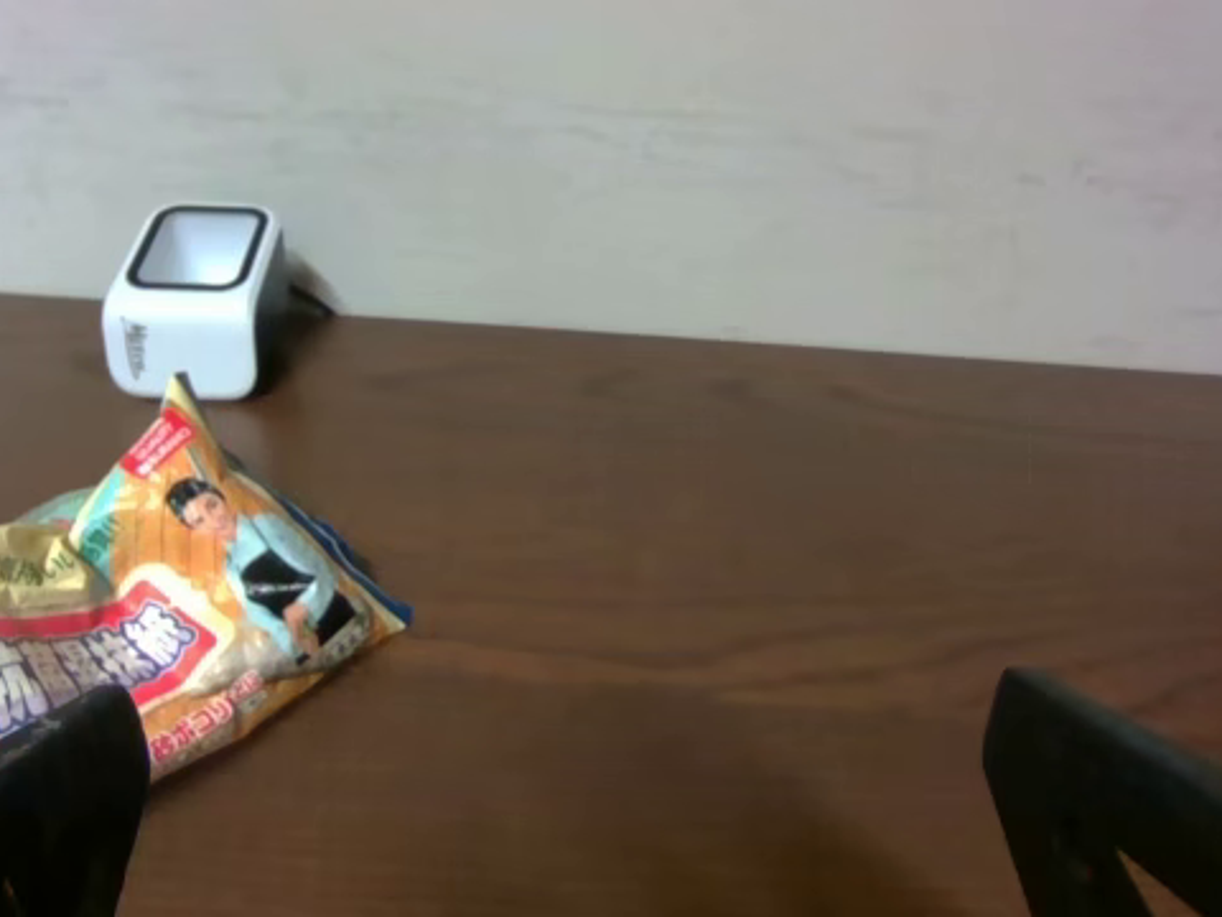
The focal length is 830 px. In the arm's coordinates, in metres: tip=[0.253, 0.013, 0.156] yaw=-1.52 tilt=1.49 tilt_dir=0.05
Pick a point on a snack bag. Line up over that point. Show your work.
Snack bag: pixel (197, 599)
Spot straight below the gripper: below the image
Offset right in the image ~ -0.118 m
Offset up in the image ~ 0.153 m
Image right, in the arm's axes = (cos(yaw), sin(yaw)) = (cos(-1.52), sin(-1.52)) = (0.051, -0.999)
Image up, in the arm's axes = (-sin(yaw), cos(yaw)) = (0.999, 0.051)
Move = offset right * image right + offset up * image up = -0.118 * (0.051, -0.999) + 0.153 * (0.999, 0.051) = (0.147, 0.126) m
Target = tip + move = (0.253, 0.013) + (0.147, 0.126) = (0.400, 0.139) m
Distance to move = sqrt(0.147**2 + 0.126**2) = 0.194 m
Lined up before the move (within 0.02 m)? 0.194 >= 0.02, so no
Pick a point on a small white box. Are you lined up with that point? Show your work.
Small white box: pixel (197, 291)
Spot straight below the gripper: below the image
Offset right in the image ~ -0.203 m
Offset up in the image ~ 0.387 m
Image right, in the arm's axes = (cos(yaw), sin(yaw)) = (cos(-1.52), sin(-1.52)) = (0.051, -0.999)
Image up, in the arm's axes = (-sin(yaw), cos(yaw)) = (0.999, 0.051)
Move = offset right * image right + offset up * image up = -0.203 * (0.051, -0.999) + 0.387 * (0.999, 0.051) = (0.376, 0.223) m
Target = tip + move = (0.253, 0.013) + (0.376, 0.223) = (0.629, 0.236) m
Distance to move = sqrt(0.376**2 + 0.223**2) = 0.437 m
Lined up (within 0.02 m)? 0.437 >= 0.02, so no
